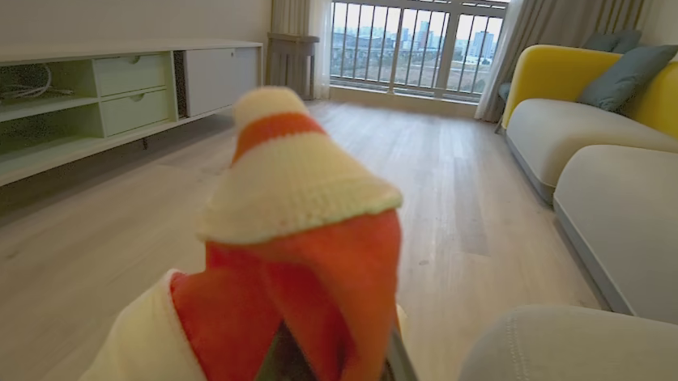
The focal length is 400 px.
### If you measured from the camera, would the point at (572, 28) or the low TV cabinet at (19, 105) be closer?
low TV cabinet at (19, 105)

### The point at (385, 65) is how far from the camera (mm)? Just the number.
4190

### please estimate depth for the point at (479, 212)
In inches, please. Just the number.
67.9

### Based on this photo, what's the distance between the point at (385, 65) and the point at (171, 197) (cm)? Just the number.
314.4

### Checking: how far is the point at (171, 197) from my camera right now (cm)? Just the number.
157.6

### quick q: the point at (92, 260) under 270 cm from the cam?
Yes

